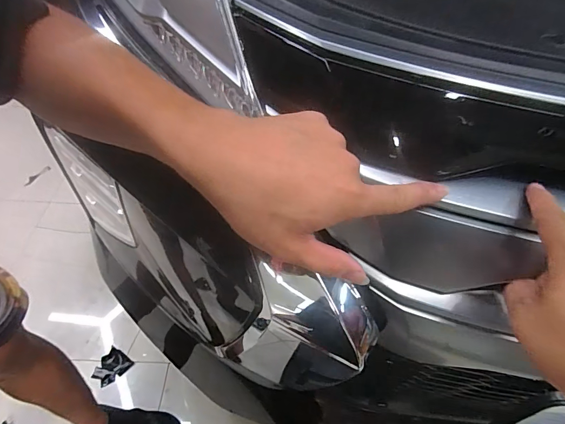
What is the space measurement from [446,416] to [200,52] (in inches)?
22.33

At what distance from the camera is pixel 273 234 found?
243mm

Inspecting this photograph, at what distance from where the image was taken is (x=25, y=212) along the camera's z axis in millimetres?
1443

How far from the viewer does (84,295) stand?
4.184ft

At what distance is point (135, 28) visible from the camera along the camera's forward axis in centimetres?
42.4

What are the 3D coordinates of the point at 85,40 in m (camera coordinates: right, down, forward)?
(-0.150, -0.131, 0.298)

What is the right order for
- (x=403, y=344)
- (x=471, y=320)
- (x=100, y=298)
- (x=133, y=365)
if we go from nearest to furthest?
(x=471, y=320), (x=403, y=344), (x=133, y=365), (x=100, y=298)

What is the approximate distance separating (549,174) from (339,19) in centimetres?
20.2

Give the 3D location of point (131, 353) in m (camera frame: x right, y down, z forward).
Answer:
(-0.444, 0.419, 1.148)

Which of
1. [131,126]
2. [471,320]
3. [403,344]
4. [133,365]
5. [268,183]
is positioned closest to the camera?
[268,183]

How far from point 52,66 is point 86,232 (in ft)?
4.229

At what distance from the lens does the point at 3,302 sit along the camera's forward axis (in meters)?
0.593

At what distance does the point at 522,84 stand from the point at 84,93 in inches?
12.49

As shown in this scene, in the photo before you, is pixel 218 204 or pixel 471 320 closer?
pixel 218 204

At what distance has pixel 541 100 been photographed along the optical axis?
0.272 metres

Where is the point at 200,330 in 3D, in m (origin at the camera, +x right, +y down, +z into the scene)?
(-0.114, 0.167, 0.543)

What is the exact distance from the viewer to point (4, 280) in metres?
0.632

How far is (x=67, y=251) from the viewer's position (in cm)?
138.9

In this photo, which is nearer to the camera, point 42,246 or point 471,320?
point 471,320

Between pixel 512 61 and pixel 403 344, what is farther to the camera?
pixel 403 344

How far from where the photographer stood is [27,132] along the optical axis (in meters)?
1.613

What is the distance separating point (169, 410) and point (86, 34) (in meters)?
1.025

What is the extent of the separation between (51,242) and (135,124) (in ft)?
4.462
